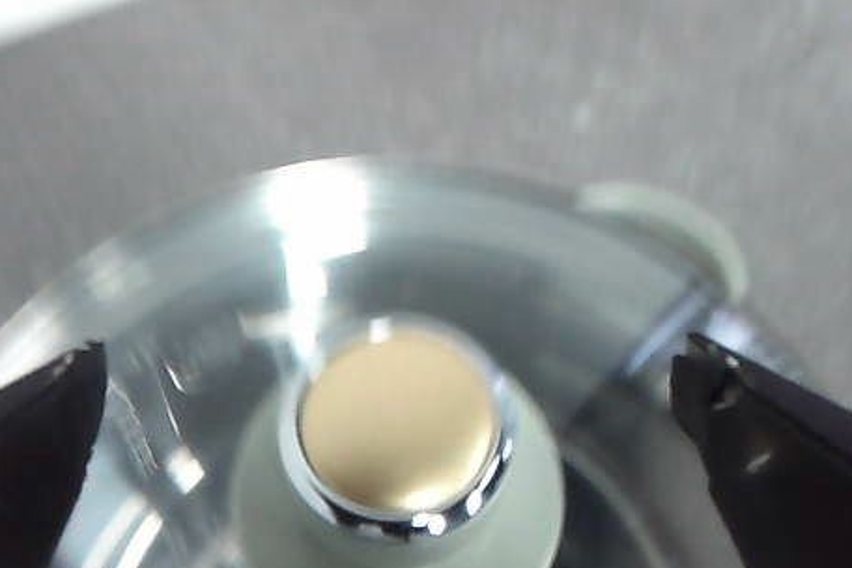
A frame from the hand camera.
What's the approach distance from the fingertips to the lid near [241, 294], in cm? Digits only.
12.5
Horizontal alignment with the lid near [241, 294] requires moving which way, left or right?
left
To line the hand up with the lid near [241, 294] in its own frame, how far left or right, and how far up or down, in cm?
left 4.8 / down 5.2
